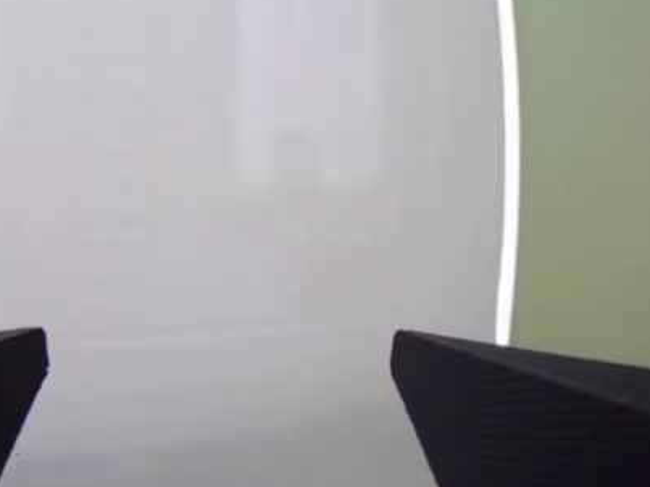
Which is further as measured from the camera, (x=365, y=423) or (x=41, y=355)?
(x=365, y=423)

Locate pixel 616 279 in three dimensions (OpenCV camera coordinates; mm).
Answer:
(344, 47, 585)

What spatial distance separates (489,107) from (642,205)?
0.216 metres

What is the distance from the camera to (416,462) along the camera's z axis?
0.563 metres

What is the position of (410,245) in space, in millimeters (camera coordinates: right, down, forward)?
(82, 3, 528)

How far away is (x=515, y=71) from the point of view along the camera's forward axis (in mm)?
589

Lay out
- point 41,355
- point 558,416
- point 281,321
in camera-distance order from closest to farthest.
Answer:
point 558,416 → point 41,355 → point 281,321

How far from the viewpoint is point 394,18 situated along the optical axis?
500 mm

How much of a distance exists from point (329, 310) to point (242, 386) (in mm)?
100

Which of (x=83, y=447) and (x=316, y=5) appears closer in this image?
(x=83, y=447)

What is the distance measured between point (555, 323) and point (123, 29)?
0.553 meters

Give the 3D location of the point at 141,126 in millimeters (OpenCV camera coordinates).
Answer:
(-133, -85, 382)

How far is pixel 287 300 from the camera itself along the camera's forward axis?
460 millimetres

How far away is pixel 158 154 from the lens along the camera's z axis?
391mm

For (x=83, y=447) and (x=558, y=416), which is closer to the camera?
(x=558, y=416)

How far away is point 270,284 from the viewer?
1.475ft

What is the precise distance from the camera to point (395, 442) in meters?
0.541

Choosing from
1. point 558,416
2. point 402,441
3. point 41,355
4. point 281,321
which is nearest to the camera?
point 558,416

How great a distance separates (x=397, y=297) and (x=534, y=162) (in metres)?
0.234

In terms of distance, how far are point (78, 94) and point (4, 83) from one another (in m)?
0.055

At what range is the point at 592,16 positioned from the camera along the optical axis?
54.7cm

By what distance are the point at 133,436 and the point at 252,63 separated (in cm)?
31.1

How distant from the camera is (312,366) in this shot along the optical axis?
0.477 metres
